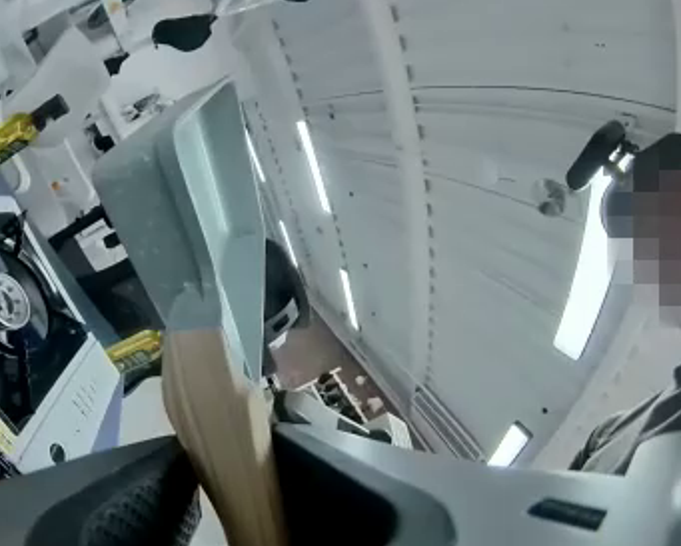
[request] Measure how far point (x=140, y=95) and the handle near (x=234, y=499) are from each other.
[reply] 5.04 m
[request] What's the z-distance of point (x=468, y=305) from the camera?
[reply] 3.05 m
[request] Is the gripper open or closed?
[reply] The gripper is closed around something.
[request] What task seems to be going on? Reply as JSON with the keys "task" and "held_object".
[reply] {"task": "holding or moving a scoop-like tool", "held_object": "grey-green dustpan-like scoop with a wooden handle"}
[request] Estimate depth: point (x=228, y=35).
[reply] 3.65 m
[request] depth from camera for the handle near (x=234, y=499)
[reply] 0.07 m
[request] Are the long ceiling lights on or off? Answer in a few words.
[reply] Switched on
